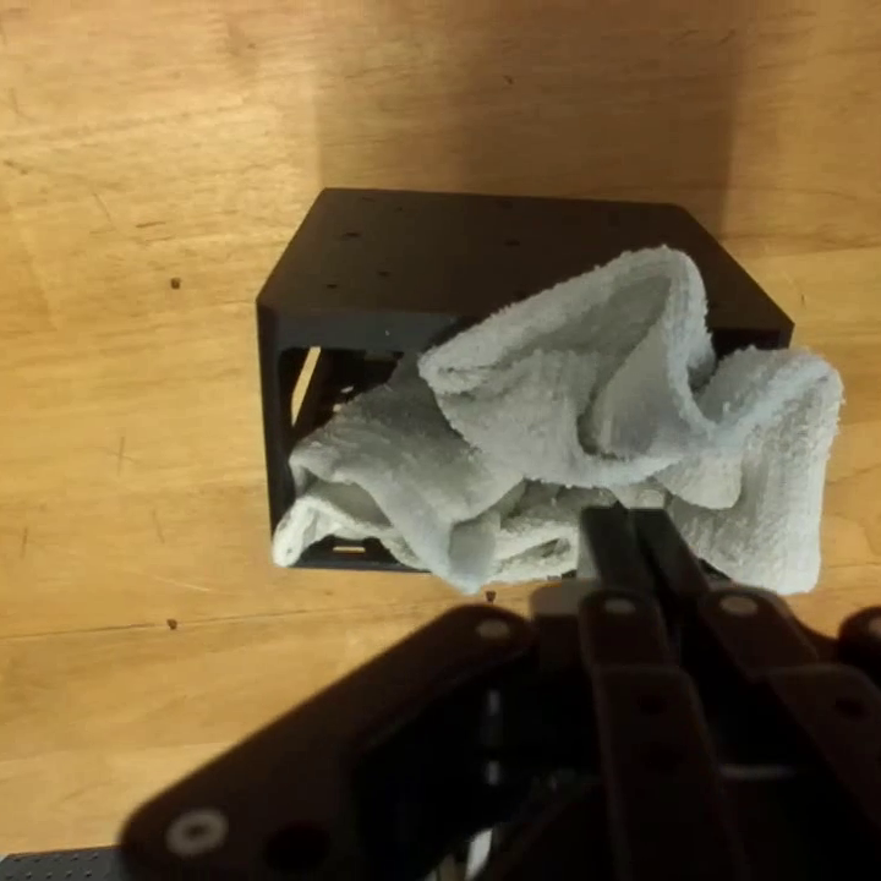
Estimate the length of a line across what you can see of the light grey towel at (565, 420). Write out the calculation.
Physical size ≈ 12.8 cm
Endpoints: (329, 420), (836, 420)
Apparent size = 836 − 329 = 507 px
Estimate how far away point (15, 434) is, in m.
0.384
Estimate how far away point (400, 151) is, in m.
0.331
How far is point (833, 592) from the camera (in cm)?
42.6
